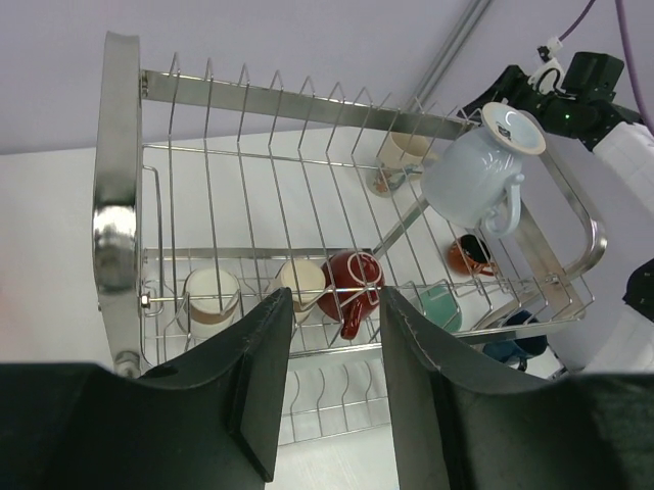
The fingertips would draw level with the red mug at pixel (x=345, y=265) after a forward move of 27.9 centimetres.
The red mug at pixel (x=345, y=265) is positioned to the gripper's right.
